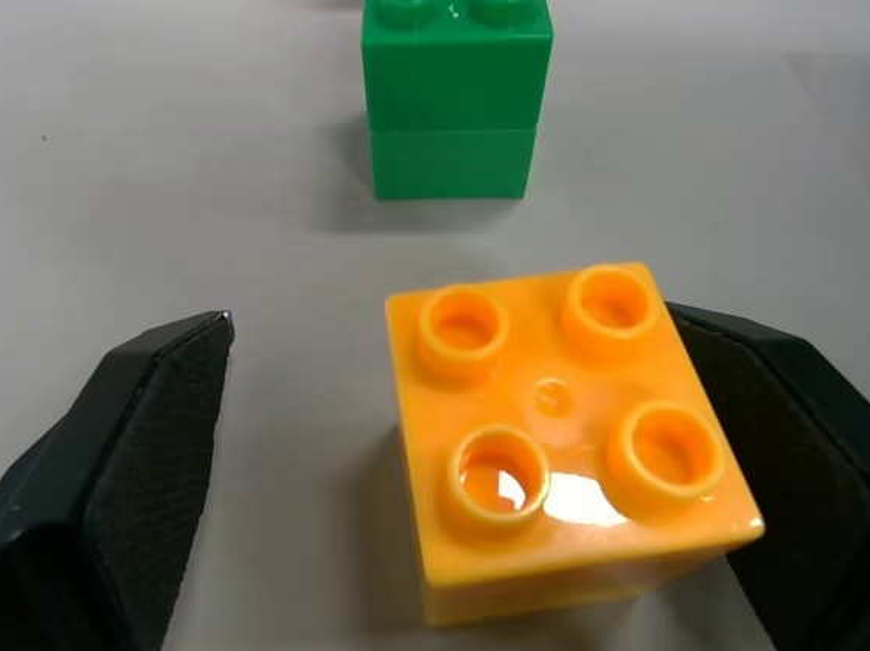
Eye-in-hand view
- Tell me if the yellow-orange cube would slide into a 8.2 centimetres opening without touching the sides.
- yes
